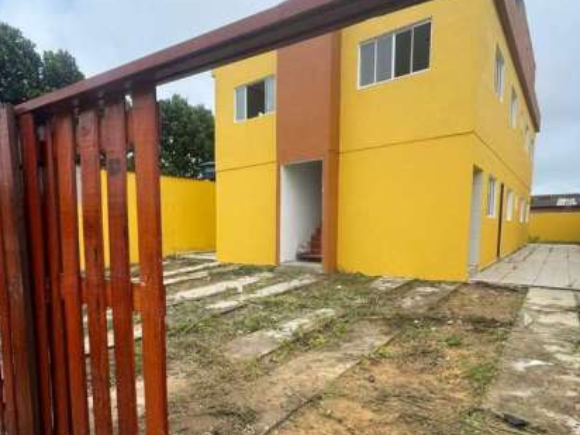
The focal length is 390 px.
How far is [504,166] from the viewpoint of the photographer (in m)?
12.1

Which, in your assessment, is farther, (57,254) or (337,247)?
(337,247)

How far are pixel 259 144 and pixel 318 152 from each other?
83.5 inches

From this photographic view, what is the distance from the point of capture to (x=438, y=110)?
8748mm

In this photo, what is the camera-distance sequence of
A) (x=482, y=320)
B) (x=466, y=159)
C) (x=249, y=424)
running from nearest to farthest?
(x=249, y=424) < (x=482, y=320) < (x=466, y=159)

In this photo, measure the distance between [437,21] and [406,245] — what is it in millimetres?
4511

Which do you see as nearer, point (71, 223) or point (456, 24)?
point (71, 223)

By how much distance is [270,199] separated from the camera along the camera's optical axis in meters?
10.9

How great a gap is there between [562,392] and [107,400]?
3513 millimetres

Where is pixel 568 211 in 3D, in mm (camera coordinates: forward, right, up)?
(26883, 16758, 86)

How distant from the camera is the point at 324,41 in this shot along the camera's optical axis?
975 cm

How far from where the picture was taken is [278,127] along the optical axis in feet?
34.6

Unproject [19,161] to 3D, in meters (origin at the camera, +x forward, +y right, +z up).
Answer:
(1.80, -1.35, 0.28)

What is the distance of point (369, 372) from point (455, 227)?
217 inches

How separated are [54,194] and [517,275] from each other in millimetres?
10263

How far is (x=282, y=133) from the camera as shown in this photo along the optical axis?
34.3ft

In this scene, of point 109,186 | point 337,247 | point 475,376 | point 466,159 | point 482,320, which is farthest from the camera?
point 337,247

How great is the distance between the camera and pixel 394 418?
2776mm

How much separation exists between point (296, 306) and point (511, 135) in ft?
33.7

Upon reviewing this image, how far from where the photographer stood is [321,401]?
2976 mm

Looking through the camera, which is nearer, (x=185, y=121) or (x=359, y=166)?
(x=359, y=166)

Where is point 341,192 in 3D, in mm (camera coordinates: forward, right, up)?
(9938, 1174, 564)

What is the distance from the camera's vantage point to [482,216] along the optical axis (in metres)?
9.45
